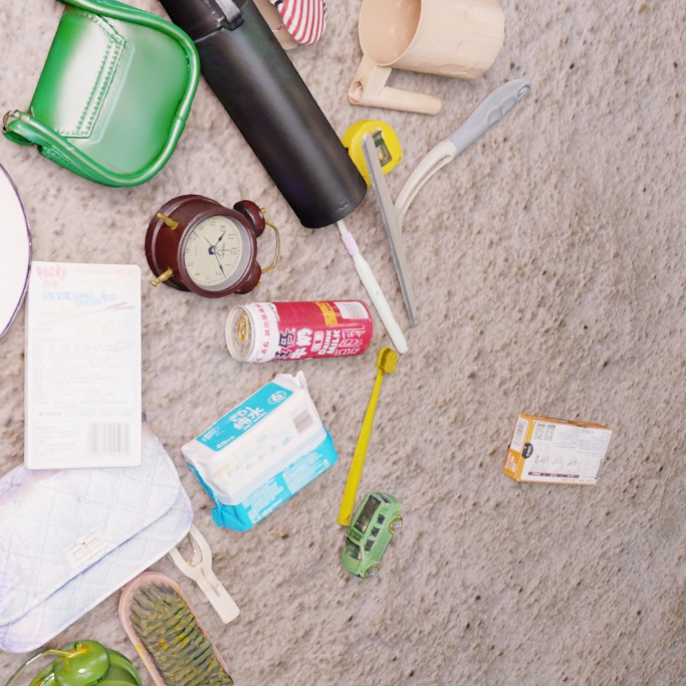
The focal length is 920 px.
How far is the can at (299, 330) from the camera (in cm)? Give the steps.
Edges: (224, 332), (373, 329)
Actual size ≈ 13.5 cm
Size in pixels = √((373 - 224)² + (332 - 329)²) = 149 px
Distance = focal length · actual size / size in pixels = 920 · 13.5 / 149 = 83.4 cm
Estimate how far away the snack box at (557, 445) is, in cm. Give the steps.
Edges: (509, 445), (604, 457)
Actual size ≈ 11.6 cm
Size in pixels = √((604 - 509)² + (457 - 445)²) = 96 px
Distance = focal length · actual size / size in pixels = 920 · 11.6 / 96 = 111.2 cm
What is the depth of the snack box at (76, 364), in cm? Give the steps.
Edges: (83, 263), (83, 467)
Actual size ≈ 15.6 cm
Size in pixels = 467 - 263 = 204 px
Distance = focal length · actual size / size in pixels = 920 · 15.6 / 204 = 70.4 cm
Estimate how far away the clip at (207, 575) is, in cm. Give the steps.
Edges: (173, 548), (232, 621)
Actual size ≈ 8.6 cm
Size in pixels = √((232 - 173)² + (621 - 548)²) = 94 px
Distance = focal length · actual size / size in pixels = 920 · 8.6 / 94 = 84.2 cm
